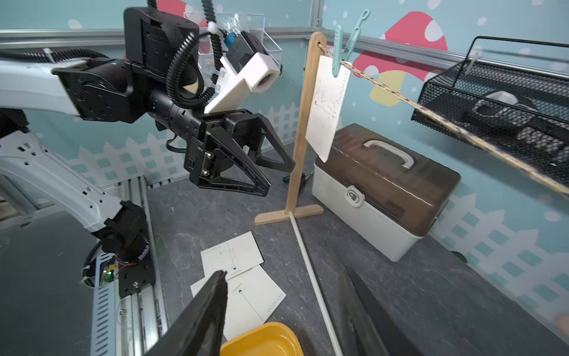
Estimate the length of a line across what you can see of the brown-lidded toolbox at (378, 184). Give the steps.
Actual span ~ 25.6 cm
Edges: (352, 227), (402, 146)
Apparent span = sqrt((402 - 352)**2 + (227 - 146)**2) = 95 px
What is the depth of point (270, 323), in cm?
37.4
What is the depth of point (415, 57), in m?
0.518
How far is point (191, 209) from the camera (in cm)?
63.2
